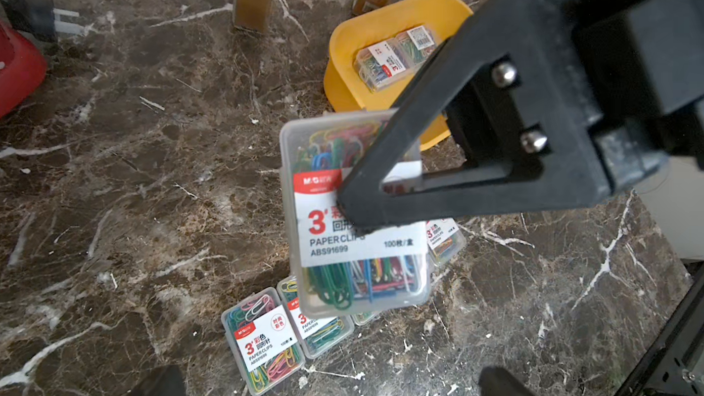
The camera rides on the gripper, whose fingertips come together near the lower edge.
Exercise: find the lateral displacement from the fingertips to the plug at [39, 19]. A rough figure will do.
26 cm left.
